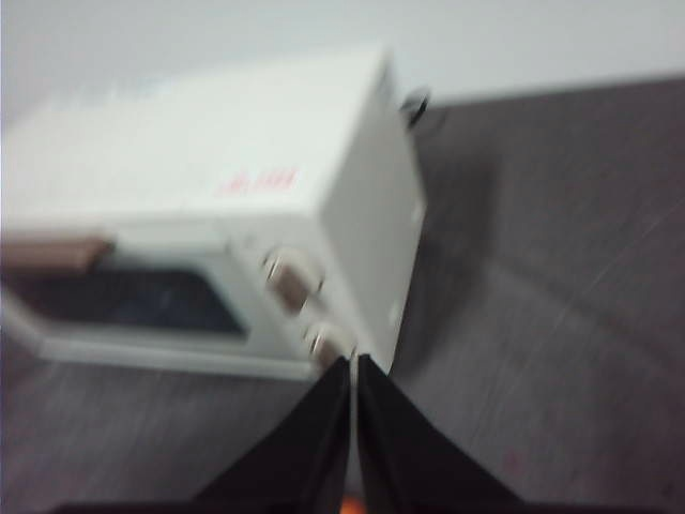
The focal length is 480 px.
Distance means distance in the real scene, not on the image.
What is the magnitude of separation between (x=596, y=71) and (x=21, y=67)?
2.997 feet

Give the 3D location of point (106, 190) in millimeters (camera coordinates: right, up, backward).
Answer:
(-157, 42, -311)

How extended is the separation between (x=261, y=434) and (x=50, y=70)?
770 mm

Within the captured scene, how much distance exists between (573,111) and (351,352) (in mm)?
451

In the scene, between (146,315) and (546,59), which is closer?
(146,315)

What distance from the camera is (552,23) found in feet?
1.942

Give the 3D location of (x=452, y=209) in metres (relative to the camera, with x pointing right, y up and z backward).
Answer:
(0.110, 0.050, -0.526)

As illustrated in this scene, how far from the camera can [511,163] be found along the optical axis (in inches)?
21.86

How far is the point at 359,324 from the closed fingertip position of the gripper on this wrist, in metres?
0.186

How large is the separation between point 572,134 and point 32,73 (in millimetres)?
873

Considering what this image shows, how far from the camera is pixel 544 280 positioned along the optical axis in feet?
1.404

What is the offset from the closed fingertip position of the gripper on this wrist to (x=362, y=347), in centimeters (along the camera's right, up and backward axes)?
(0.7, -3.3, -20.6)

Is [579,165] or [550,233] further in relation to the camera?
[579,165]

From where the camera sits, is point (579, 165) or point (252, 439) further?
point (579, 165)

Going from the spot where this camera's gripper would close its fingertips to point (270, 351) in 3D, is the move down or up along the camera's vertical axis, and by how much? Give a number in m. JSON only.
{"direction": "down", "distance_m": 0.046}

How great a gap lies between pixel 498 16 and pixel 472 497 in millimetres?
650

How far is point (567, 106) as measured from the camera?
609mm

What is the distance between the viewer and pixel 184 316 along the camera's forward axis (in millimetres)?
372

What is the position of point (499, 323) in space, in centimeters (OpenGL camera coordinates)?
(12.5, -5.8, -40.8)

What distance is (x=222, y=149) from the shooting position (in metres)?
0.308

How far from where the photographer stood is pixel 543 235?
466 mm

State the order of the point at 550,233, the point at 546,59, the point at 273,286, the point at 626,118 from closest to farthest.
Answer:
the point at 273,286, the point at 550,233, the point at 626,118, the point at 546,59

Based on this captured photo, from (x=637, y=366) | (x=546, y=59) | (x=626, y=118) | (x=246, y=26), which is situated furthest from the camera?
(x=246, y=26)

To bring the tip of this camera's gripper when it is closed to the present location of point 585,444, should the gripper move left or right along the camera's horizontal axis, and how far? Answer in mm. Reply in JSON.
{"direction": "right", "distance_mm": 155}

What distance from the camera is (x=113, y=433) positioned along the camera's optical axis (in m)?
0.425

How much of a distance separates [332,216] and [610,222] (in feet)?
1.058

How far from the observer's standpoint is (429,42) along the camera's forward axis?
0.644m
